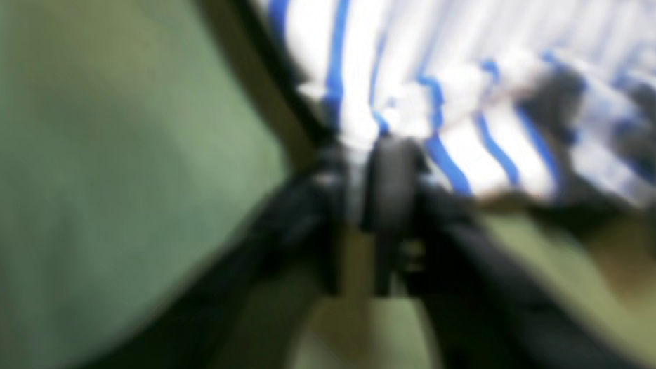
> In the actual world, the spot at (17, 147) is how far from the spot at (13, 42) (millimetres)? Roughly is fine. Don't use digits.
Thirty-one millimetres.
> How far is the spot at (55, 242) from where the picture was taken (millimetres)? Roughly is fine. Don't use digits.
One hundred thirteen millimetres.
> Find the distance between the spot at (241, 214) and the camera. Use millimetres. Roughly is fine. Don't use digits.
One hundred twenty-one millimetres.
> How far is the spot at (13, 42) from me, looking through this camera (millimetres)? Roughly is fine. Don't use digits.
One hundred eighteen millimetres.
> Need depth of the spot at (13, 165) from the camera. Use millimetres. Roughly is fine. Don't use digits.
One hundred fourteen millimetres.
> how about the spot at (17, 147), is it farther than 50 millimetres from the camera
Yes.
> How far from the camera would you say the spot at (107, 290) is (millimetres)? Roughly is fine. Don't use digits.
One hundred thirteen millimetres.
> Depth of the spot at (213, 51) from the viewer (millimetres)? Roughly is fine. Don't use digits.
One hundred twenty-seven millimetres.
